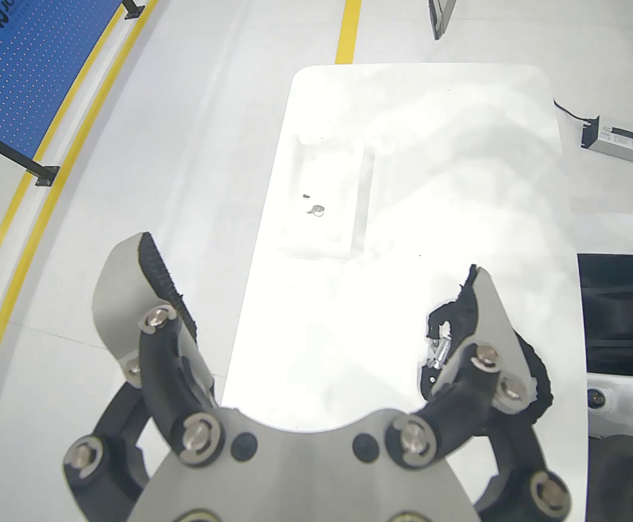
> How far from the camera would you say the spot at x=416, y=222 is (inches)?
about 22.0 inches
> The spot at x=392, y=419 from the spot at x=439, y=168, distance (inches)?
about 24.1 inches
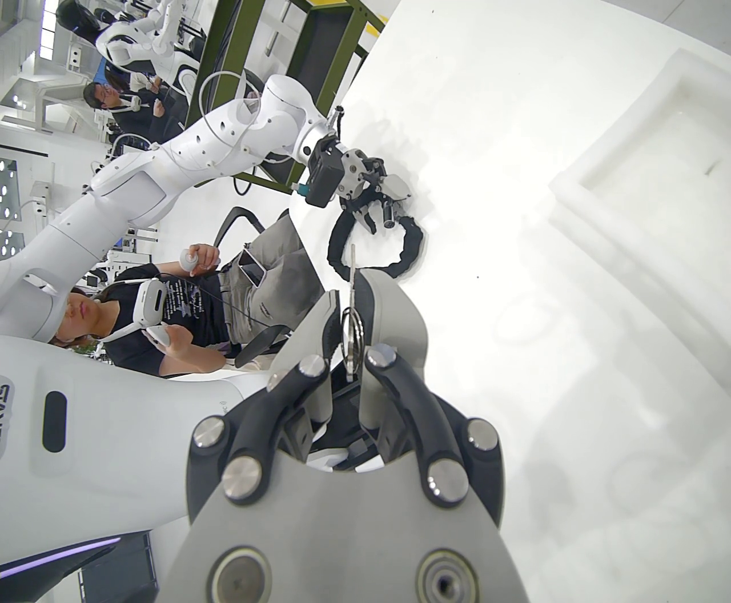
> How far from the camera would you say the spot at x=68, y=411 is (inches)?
about 11.2 inches
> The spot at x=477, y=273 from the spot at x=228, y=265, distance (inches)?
about 38.1 inches
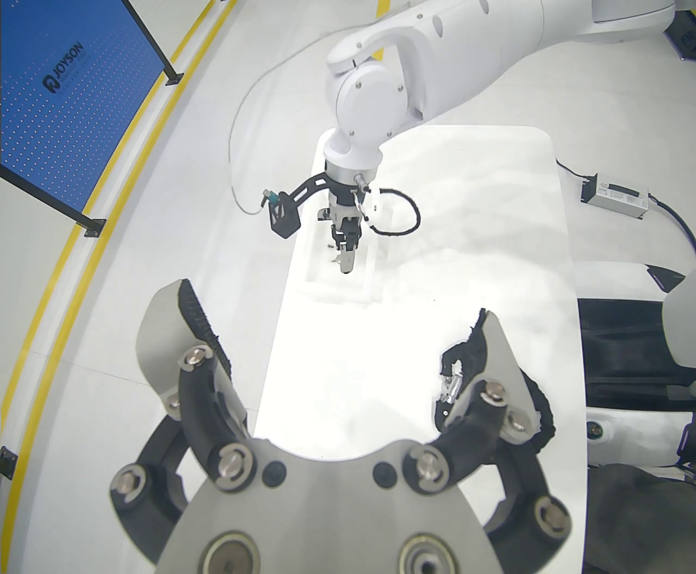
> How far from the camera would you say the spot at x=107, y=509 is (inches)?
about 41.7 inches
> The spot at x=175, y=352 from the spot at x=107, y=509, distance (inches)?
about 66.0 inches
